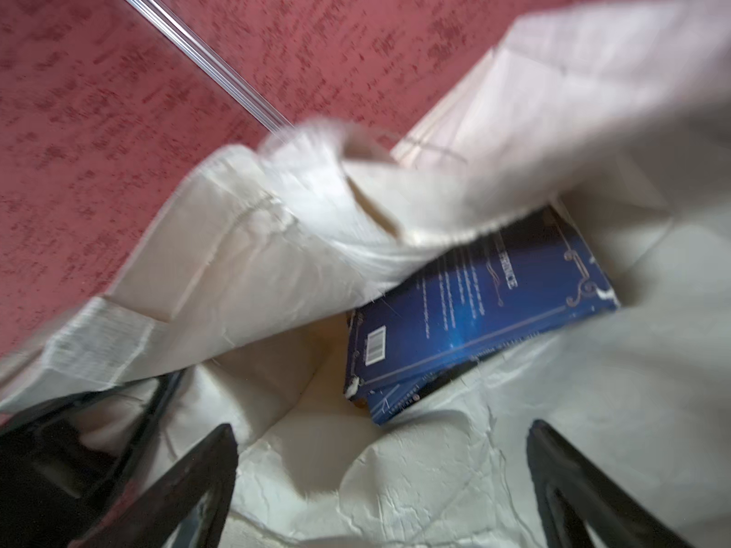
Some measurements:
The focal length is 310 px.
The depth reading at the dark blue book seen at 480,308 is 8.4 inches.
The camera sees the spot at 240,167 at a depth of 5.5 inches.
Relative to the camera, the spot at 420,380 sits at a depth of 9.2 inches.
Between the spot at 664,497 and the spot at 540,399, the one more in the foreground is the spot at 664,497.
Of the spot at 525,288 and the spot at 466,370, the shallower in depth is the spot at 525,288.
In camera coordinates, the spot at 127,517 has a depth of 2.5 inches.
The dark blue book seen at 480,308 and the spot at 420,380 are 2.7 inches apart.
